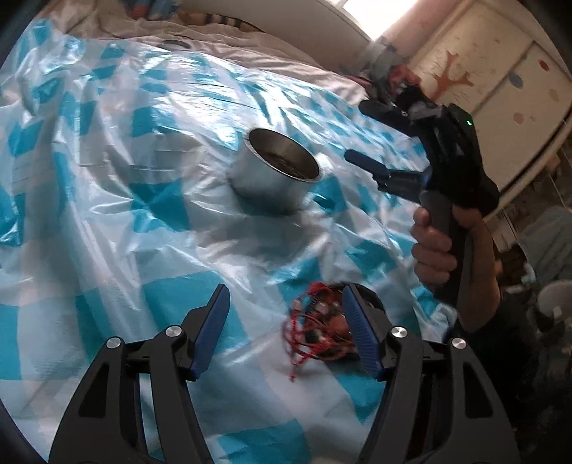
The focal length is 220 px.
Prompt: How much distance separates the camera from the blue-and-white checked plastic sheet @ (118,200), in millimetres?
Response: 144 millimetres

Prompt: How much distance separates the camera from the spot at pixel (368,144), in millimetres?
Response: 559 millimetres

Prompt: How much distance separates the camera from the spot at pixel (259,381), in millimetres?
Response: 108 millimetres

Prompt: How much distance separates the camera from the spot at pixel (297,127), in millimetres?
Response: 366 millimetres

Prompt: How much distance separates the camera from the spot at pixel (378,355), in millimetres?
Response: 66 millimetres

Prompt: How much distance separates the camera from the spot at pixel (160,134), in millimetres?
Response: 184 millimetres

